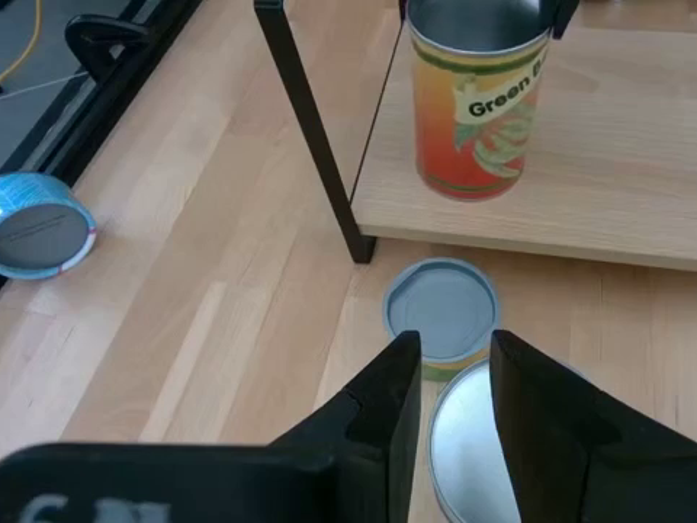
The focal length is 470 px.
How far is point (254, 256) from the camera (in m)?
0.322
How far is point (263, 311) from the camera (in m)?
0.301
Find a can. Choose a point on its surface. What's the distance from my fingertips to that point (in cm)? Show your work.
Where the fingertips would meet: at (453, 348), depth ~ 11.0 cm
Can: at (481, 38), depth ~ 20.9 cm
Ahead = object depth - fingertip depth = 20.9 - 11.0 = 9.9 cm
Right of the fingertips ~ 2.2 cm
Down from the fingertips ~ -12.1 cm
Straight-line distance = sqrt(ahead**2 + right**2 + down**2) = sqrt(9.9**2 + 2.2**2 + (-12.1)**2) = 15.8 cm
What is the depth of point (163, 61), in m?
0.436
